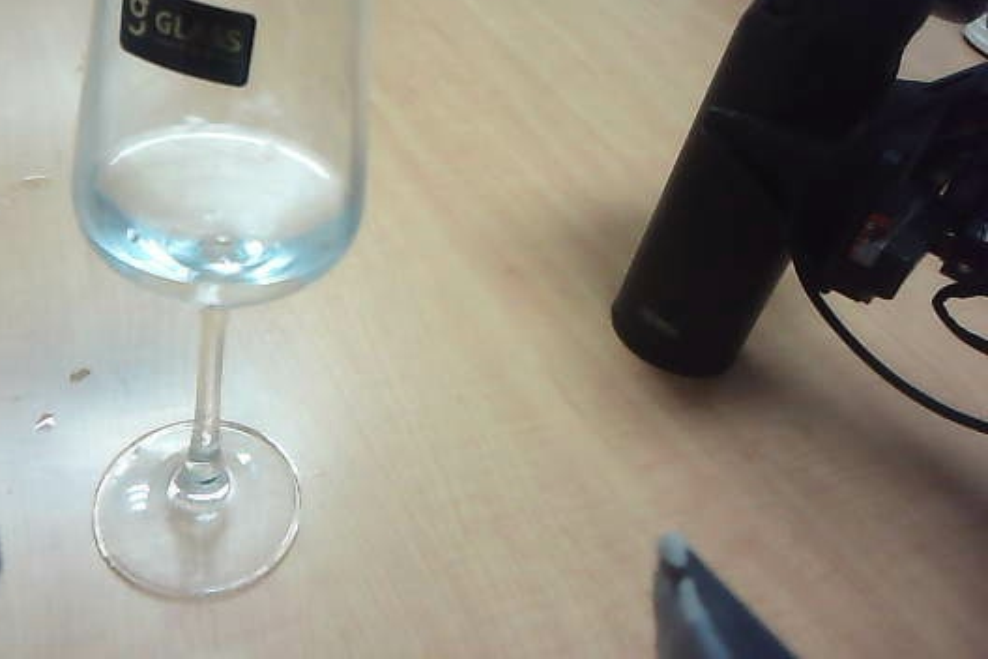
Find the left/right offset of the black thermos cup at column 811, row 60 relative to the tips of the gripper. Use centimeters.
Should be 16.0 cm right.
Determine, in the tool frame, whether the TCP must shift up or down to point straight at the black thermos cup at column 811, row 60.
It's down in the gripper's frame.
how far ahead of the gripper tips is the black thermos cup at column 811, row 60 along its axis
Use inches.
Looks like 9.7 in.
